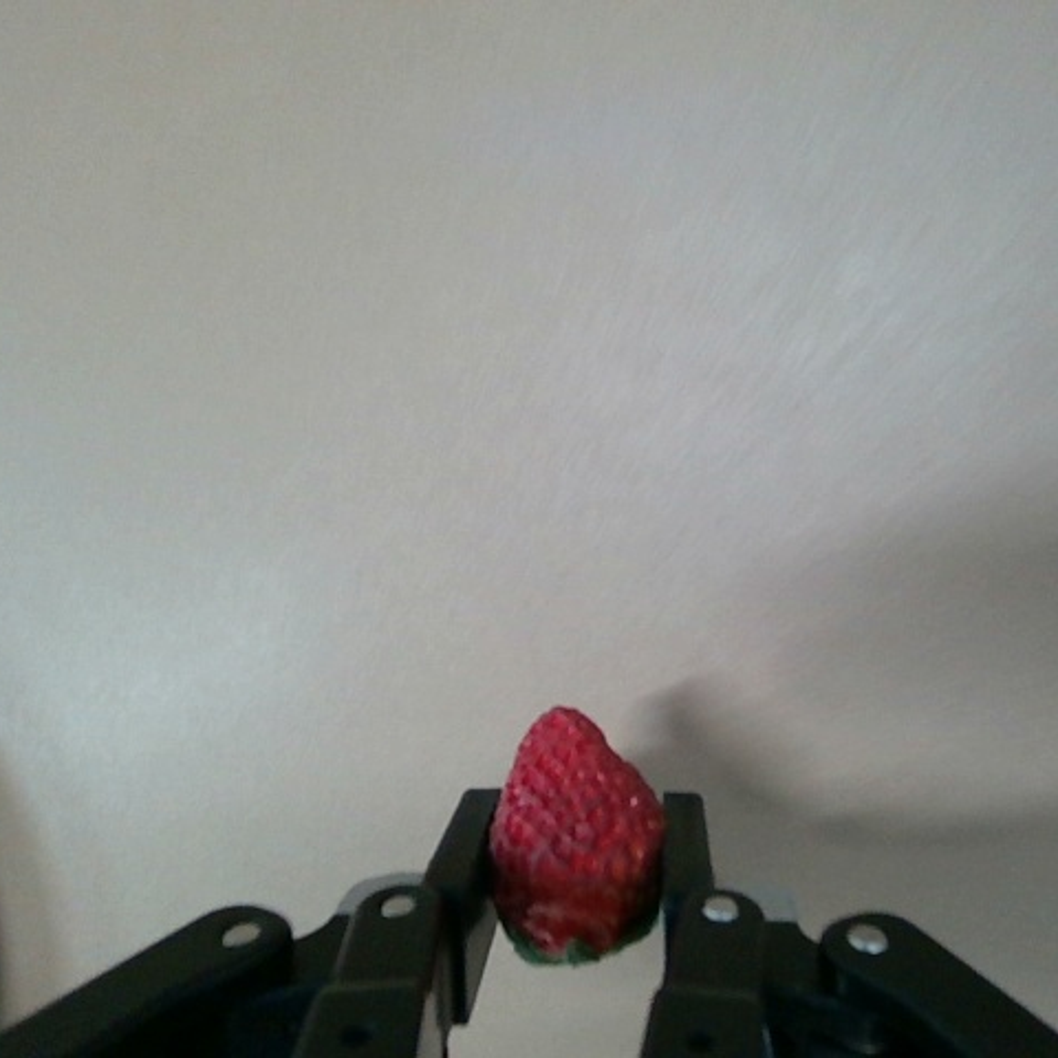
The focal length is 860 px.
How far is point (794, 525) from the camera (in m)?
0.163
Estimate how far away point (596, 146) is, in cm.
17.1
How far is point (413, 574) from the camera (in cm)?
20.1
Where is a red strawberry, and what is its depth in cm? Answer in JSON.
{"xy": [576, 827], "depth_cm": 13.2}
